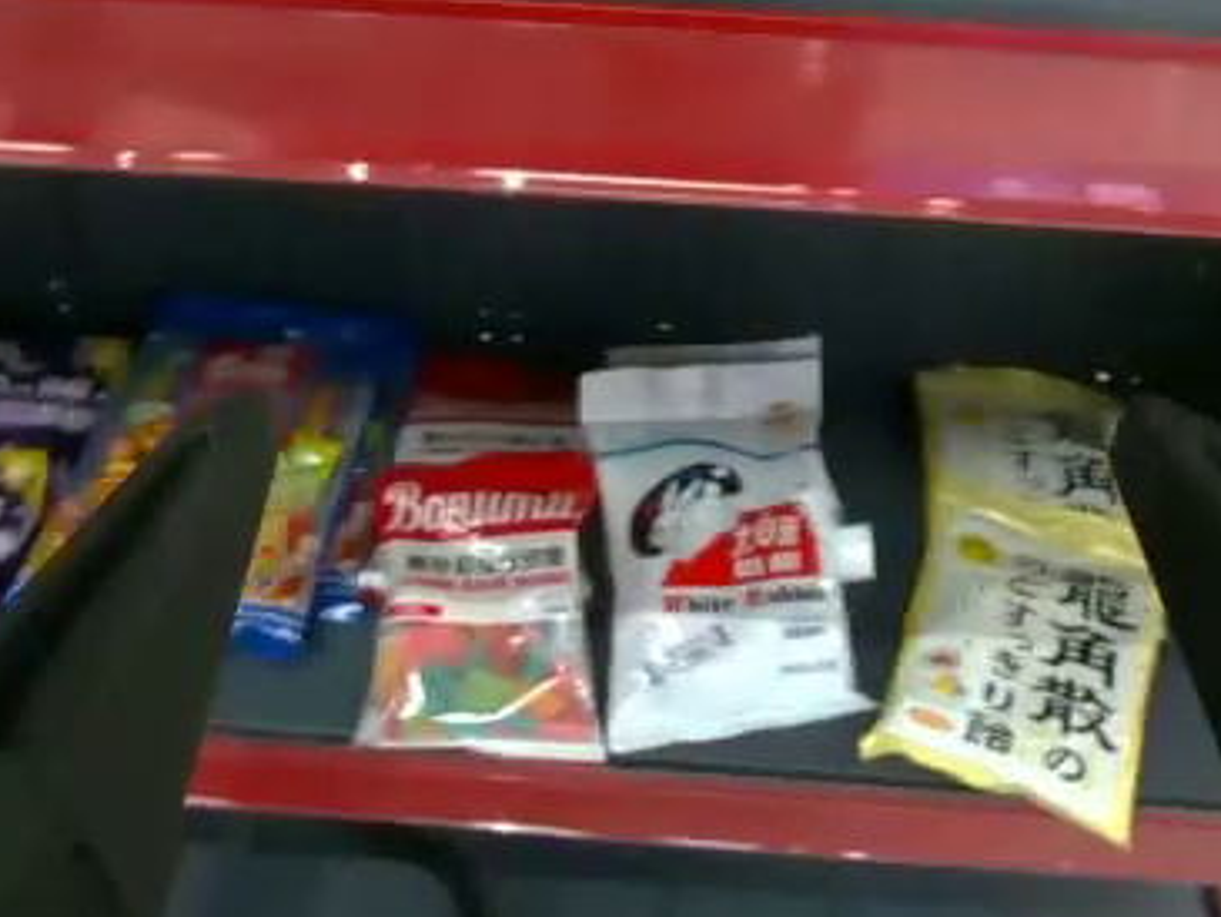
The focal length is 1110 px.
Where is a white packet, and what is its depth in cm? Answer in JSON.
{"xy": [730, 650], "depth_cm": 57.6}
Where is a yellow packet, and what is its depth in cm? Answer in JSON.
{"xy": [1028, 654], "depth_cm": 58.2}
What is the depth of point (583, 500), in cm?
60.5
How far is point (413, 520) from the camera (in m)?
0.60
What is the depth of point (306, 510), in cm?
61.8
